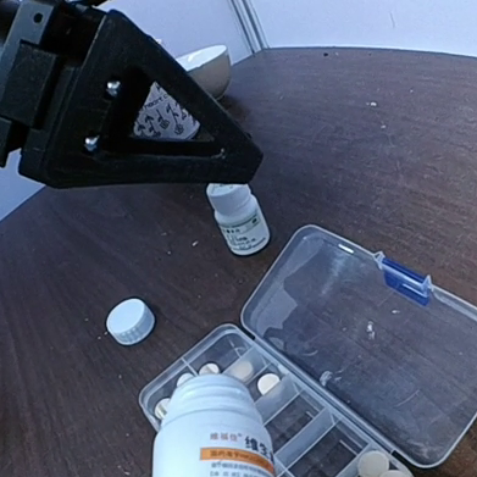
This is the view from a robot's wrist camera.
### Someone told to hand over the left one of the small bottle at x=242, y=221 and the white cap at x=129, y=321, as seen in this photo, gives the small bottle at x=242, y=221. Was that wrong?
yes

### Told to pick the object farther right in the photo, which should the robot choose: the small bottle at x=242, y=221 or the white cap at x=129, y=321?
the small bottle

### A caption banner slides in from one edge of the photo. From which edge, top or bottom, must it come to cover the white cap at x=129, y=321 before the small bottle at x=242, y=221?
bottom

